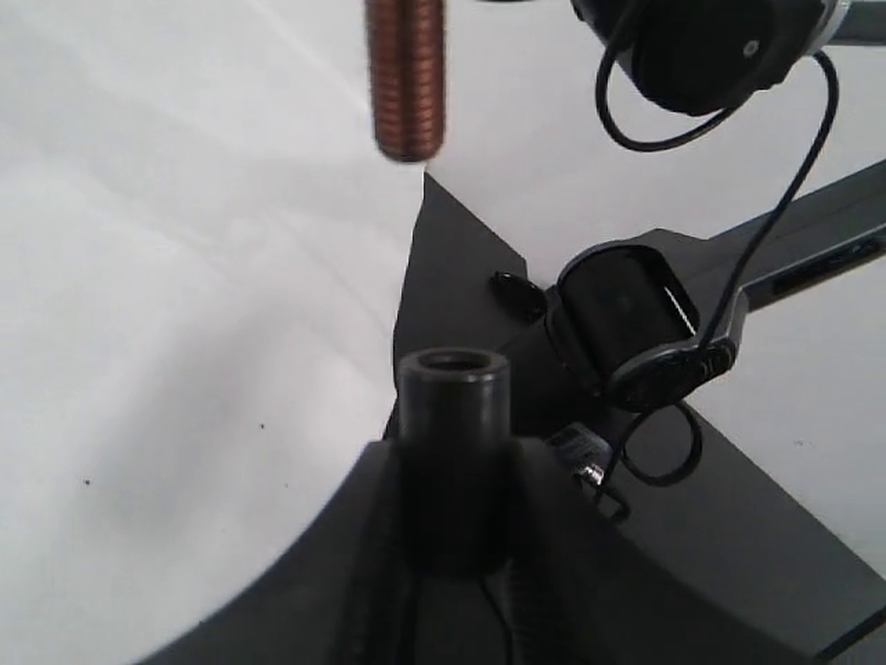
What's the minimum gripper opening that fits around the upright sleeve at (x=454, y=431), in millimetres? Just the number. 17
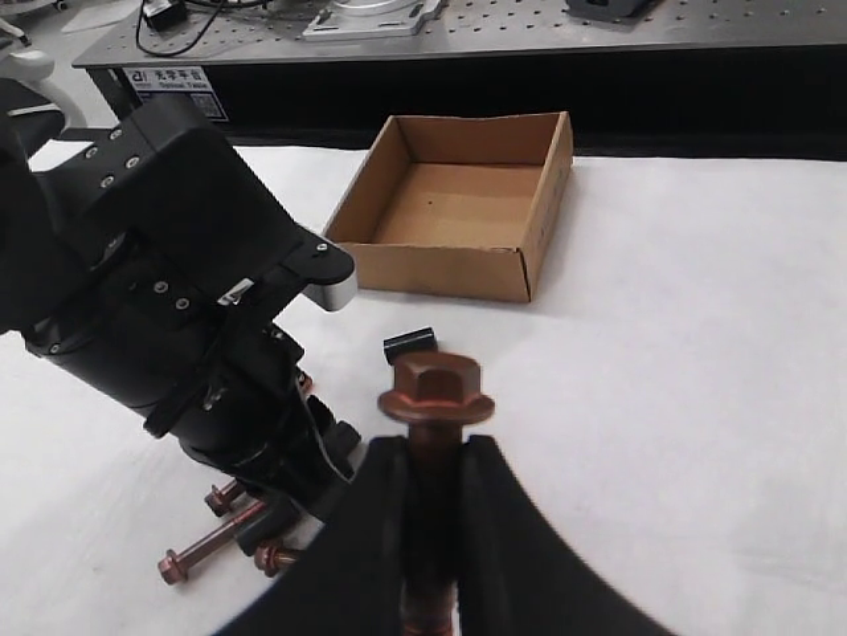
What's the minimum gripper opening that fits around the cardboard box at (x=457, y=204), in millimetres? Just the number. 156
